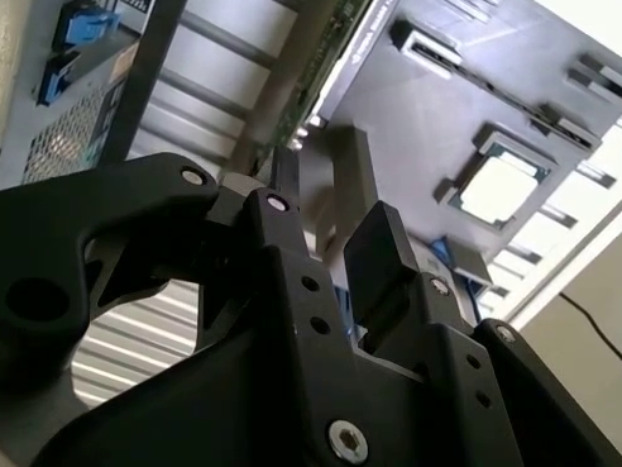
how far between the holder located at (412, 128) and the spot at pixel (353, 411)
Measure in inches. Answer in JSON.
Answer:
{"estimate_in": 11.3}
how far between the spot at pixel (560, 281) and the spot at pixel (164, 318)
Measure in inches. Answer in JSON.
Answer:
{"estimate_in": 13.2}
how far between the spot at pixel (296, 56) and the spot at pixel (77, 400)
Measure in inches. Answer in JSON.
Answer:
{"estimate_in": 10.8}
